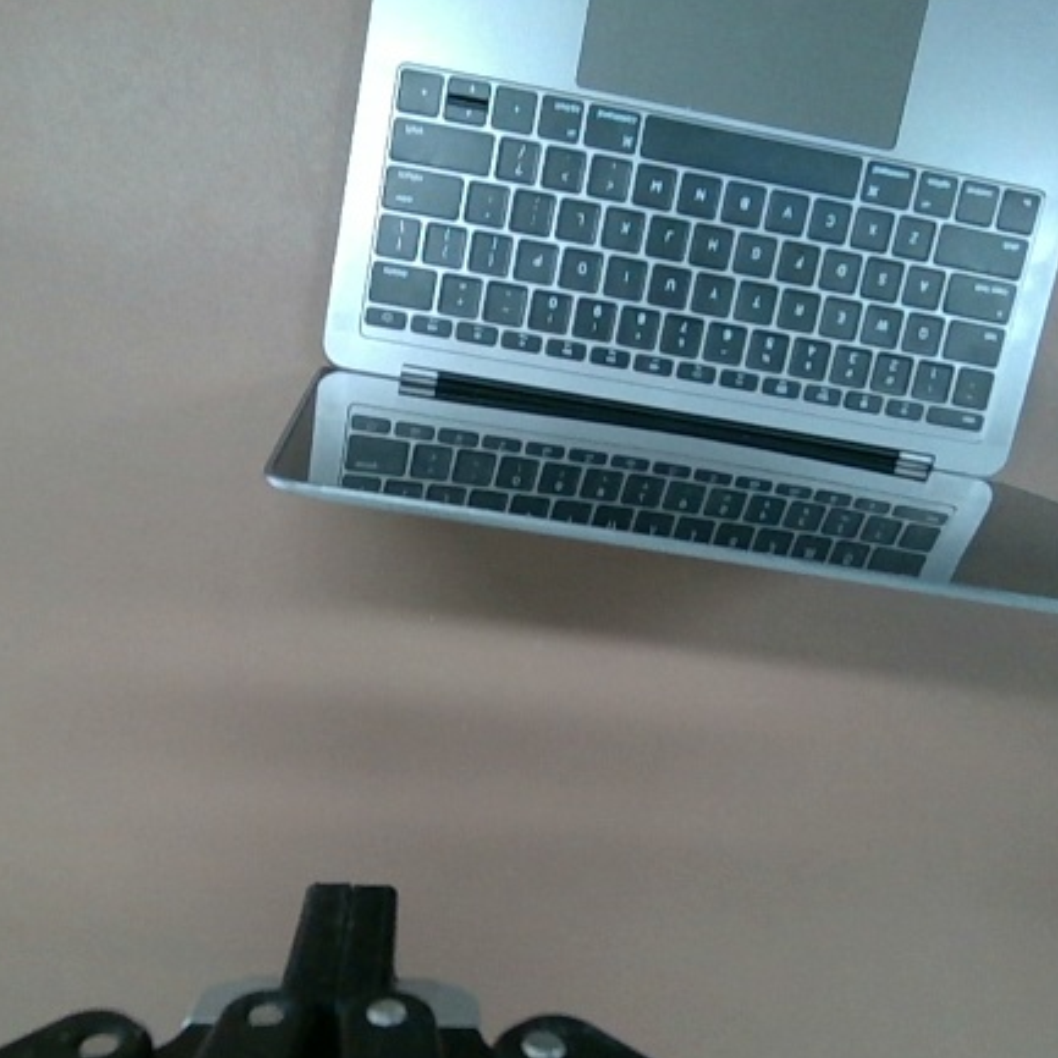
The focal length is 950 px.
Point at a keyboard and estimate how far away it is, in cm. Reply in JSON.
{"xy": [555, 226], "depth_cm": 38.2}
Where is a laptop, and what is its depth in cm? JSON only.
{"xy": [690, 282], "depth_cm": 39.0}
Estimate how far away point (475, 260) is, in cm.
38.2
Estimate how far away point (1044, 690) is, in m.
0.438
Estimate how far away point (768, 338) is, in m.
0.396
